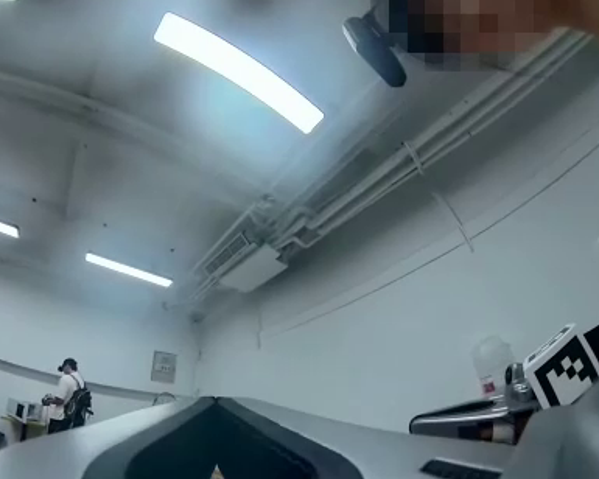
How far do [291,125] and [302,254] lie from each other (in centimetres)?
168.7

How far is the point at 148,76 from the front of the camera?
1654 mm

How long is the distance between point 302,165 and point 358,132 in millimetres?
706

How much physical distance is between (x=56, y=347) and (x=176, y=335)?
2.24 m

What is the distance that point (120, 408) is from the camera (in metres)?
2.38

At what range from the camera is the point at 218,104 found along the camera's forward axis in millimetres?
2062

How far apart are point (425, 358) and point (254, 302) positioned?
2507mm

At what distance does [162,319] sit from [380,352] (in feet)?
12.55

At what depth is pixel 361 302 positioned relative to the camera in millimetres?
2470

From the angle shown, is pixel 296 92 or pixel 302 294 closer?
pixel 296 92

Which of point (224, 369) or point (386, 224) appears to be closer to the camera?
point (386, 224)

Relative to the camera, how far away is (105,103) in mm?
1634

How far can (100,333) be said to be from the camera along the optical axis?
2.73 m

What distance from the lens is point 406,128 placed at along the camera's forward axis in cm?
270.5

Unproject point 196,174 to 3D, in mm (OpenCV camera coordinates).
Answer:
(-1060, -734, 2356)

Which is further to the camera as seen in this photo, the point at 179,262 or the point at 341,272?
the point at 179,262

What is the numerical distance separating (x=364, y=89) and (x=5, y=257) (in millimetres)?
5373

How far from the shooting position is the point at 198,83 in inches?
73.04

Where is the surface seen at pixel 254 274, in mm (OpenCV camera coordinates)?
(-585, 461, 3063)

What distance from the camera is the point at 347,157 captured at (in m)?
2.51

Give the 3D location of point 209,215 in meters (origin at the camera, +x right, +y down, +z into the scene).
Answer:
(-1.159, -0.346, 2.942)
